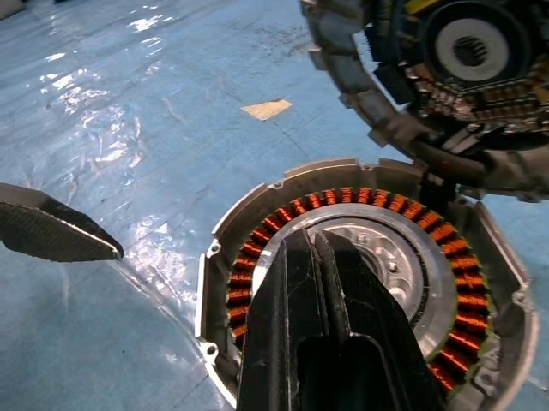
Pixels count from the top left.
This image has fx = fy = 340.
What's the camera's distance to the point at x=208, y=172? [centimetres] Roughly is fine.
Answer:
About 19 cm from the camera.
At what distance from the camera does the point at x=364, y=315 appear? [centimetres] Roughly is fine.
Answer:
6 cm.
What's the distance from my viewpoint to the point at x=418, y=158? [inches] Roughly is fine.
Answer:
Maybe 4 in.
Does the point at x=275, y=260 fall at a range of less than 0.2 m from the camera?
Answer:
Yes
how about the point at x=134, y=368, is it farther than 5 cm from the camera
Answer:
Yes
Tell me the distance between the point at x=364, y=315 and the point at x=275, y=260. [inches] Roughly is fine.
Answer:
approx 1 in
